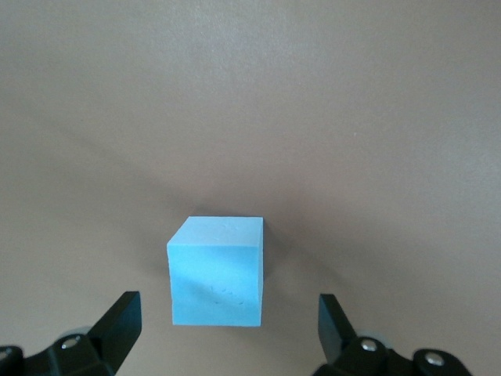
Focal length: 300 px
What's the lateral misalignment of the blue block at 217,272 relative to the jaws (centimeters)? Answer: 1.2 centimeters to the left
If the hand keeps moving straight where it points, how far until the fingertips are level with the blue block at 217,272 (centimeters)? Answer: 3.3 centimeters
